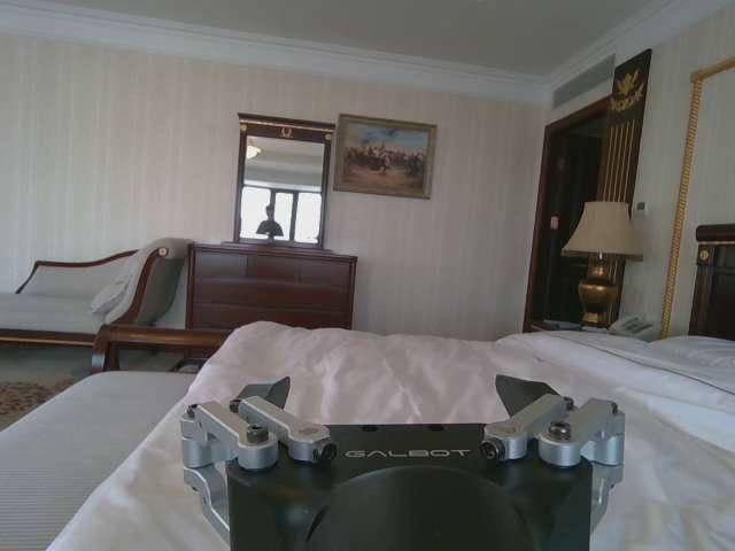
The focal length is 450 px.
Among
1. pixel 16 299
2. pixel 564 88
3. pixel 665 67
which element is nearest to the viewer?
pixel 665 67

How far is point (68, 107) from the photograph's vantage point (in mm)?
3320

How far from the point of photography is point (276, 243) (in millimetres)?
3598

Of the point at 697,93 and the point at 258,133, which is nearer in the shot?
the point at 697,93

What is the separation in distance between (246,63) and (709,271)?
10.874 ft

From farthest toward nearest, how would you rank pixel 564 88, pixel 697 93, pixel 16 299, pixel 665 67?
1. pixel 564 88
2. pixel 16 299
3. pixel 665 67
4. pixel 697 93

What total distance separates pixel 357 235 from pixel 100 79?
2.243 metres

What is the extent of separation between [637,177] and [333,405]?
2.616 meters

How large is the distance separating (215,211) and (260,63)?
1198 millimetres

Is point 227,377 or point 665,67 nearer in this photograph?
point 227,377

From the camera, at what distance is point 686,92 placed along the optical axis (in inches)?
94.69

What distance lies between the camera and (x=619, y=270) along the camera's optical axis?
281.0cm

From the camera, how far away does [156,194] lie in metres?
3.465

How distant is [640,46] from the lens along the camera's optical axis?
277.1 centimetres

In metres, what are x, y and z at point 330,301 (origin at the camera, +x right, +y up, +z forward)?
(-0.281, -0.139, 3.239)

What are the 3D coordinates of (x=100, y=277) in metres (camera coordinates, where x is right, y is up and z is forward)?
(-1.985, 0.034, 3.319)

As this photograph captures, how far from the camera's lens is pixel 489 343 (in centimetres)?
178.3

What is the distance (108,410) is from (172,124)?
9.198ft

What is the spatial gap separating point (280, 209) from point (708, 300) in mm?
2806

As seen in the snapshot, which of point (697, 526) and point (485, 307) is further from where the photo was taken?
point (485, 307)

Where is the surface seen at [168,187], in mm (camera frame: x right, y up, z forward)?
(-1550, 725, 3472)

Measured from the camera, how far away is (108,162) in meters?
3.394

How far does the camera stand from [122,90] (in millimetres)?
3362
